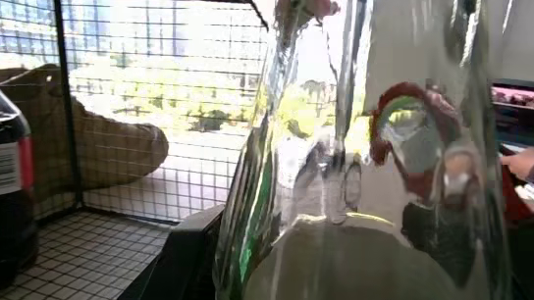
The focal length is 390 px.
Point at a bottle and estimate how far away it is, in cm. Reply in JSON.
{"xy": [11, 242], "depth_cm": 24.8}
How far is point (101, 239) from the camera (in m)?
0.337
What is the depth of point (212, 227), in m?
0.073
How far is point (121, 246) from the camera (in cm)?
33.0
